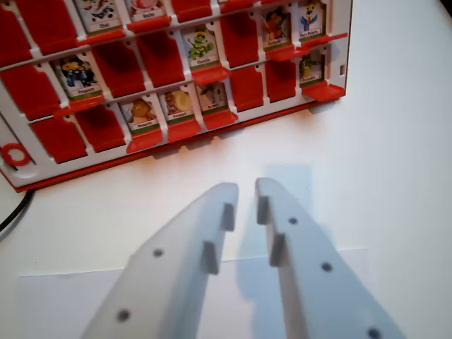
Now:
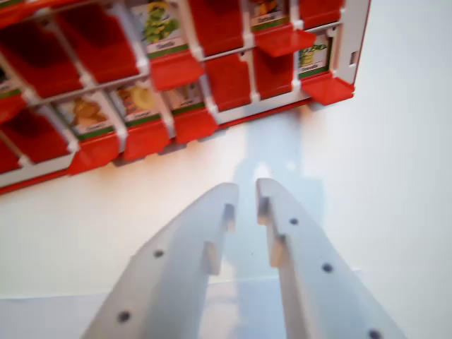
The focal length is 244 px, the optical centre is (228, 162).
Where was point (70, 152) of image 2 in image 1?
[124, 143]
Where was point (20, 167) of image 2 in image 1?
[86, 154]
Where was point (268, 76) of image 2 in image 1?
[276, 84]
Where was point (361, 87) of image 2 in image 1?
[351, 95]
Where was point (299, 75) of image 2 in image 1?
[300, 84]
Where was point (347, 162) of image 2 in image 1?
[345, 154]
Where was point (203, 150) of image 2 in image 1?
[224, 145]
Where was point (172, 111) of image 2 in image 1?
[202, 112]
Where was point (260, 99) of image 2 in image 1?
[270, 102]
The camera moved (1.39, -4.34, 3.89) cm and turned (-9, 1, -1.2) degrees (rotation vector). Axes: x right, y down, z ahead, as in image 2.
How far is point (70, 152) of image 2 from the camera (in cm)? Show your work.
Match in image 1: (124, 143)
Lens distortion: small
With the camera's turn undone = (124, 143) rotated by (9, -1, 1.2) degrees = (117, 101)
Parallax in y = 101 - 152 = -51 px
Pixels from centre = 101 - 162 = -61 px
Depth = (focal length * move down - pixels from centre * move ahead) / parallax = (244 * (-4.34) - (-61) * 3.89) / (-51) = (-1058.96 - (-237.29)) / (-51) = -821.67 / (-51) = 16.1 cm
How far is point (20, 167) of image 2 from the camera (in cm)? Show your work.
Match in image 1: (86, 154)
Lens distortion: small
With the camera's turn undone = (86, 154) rotated by (9, -1, 1.2) degrees = (78, 112)
Parallax in x = 78 - 20 = 58 px
Pixels from centre = 78 - 228 = -150 px
Depth = (focal length * move right - pixels from centre * move ahead) / parallax = (244 * 1.39 - (-150) * 3.89) / 58 = (339.16 - (-583.5)) / 58 = 922.66 / 58 = 15.9 cm
